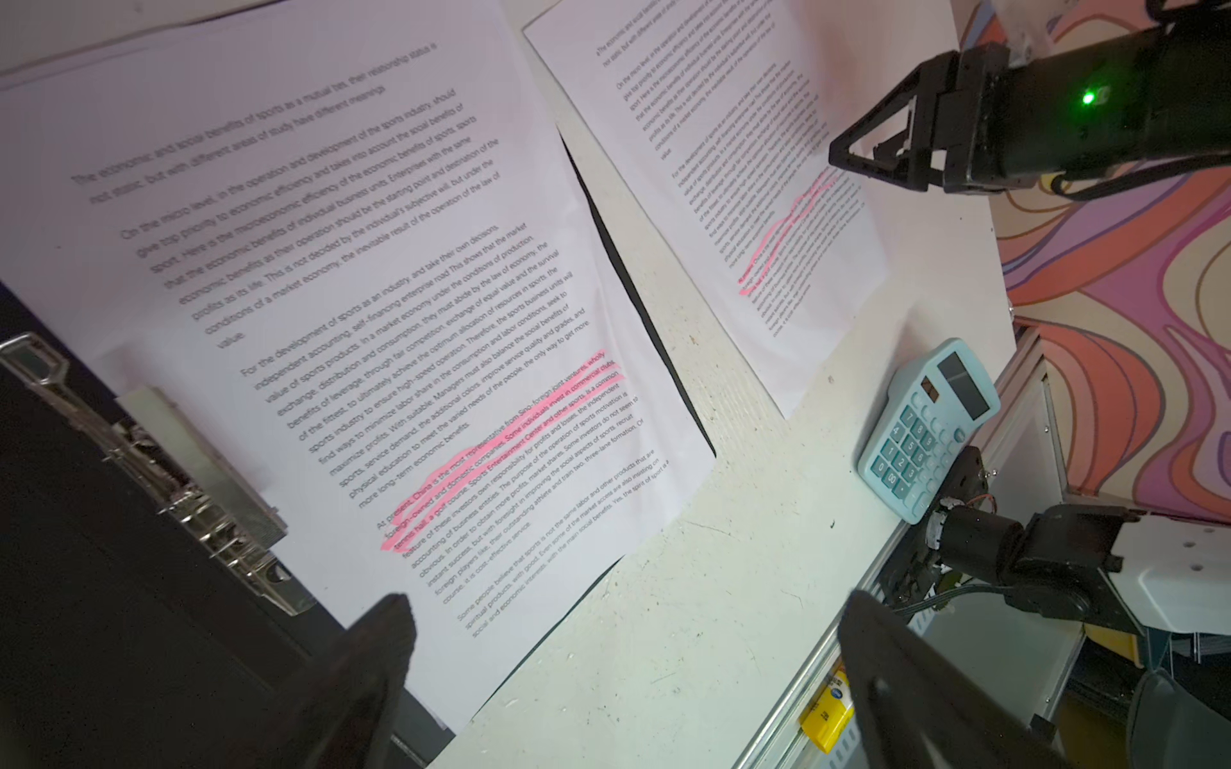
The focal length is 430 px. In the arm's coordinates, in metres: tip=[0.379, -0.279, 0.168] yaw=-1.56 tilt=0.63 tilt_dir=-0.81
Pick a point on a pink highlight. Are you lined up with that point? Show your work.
Pink highlight: at (818, 188)
Where the gripper would land if it went straight down: (476, 468)
Error right in the picture: about 0.263 m
Error up in the picture: about 0.180 m
Picture right, in the arm's axes = (cos(yaw), sin(yaw)) = (cos(-1.56), sin(-1.56)) = (0.011, -1.000)
Picture up, in the arm's axes = (-sin(yaw), cos(yaw)) = (1.000, 0.011)
Move = error right * picture right + error up * picture up = 0.263 * (0.011, -1.000) + 0.180 * (1.000, 0.011) = (0.183, -0.261) m
Goal = tip + move = (0.379, -0.279) + (0.183, -0.261) = (0.562, -0.540) m
Length of the move = sqrt(0.183^2 + (-0.261)^2) = 0.319 m
Lined up (within 0.02 m)? 0.319 >= 0.02, so no
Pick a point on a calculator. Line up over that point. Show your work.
Calculator: at (942, 391)
Where the gripper would land if it went straight down: (476, 468)
Error right in the picture: about 0.417 m
Error up in the picture: about 0.025 m
Picture right, in the arm's axes = (cos(yaw), sin(yaw)) = (cos(-1.56), sin(-1.56)) = (0.011, -1.000)
Picture up, in the arm's axes = (-sin(yaw), cos(yaw)) = (1.000, 0.011)
Move = error right * picture right + error up * picture up = 0.417 * (0.011, -1.000) + 0.025 * (1.000, 0.011) = (0.030, -0.417) m
Goal = tip + move = (0.379, -0.279) + (0.030, -0.417) = (0.409, -0.696) m
Length of the move = sqrt(0.030^2 + (-0.417)^2) = 0.418 m
Lined up to begin with (within 0.02 m)? 0.418 >= 0.02, so no
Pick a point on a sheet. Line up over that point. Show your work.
Sheet: at (297, 225)
Where the gripper would land if it went straight down: (476, 468)
Error right in the picture: about -0.073 m
Error up in the picture: about 0.107 m
Picture right, in the arm's axes = (cos(yaw), sin(yaw)) = (cos(-1.56), sin(-1.56)) = (0.011, -1.000)
Picture up, in the arm's axes = (-sin(yaw), cos(yaw)) = (1.000, 0.011)
Move = error right * picture right + error up * picture up = -0.073 * (0.011, -1.000) + 0.107 * (1.000, 0.011) = (0.106, 0.074) m
Goal = tip + move = (0.379, -0.279) + (0.106, 0.074) = (0.485, -0.205) m
Length of the move = sqrt(0.106^2 + 0.074^2) = 0.129 m
Lined up to begin with (within 0.02 m)? 0.129 >= 0.02, so no
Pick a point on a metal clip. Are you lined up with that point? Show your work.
Metal clip: at (160, 436)
Where the gripper would land if it went straight down: (476, 468)
Error right in the picture: about -0.111 m
Error up in the picture: about 0.028 m
Picture right, in the arm's axes = (cos(yaw), sin(yaw)) = (cos(-1.56), sin(-1.56)) = (0.011, -1.000)
Picture up, in the arm's axes = (-sin(yaw), cos(yaw)) = (1.000, 0.011)
Move = error right * picture right + error up * picture up = -0.111 * (0.011, -1.000) + 0.028 * (1.000, 0.011) = (0.027, 0.111) m
Goal = tip + move = (0.379, -0.279) + (0.027, 0.111) = (0.406, -0.168) m
Length of the move = sqrt(0.027^2 + 0.111^2) = 0.114 m
Lined up (within 0.02 m)? 0.114 >= 0.02, so no
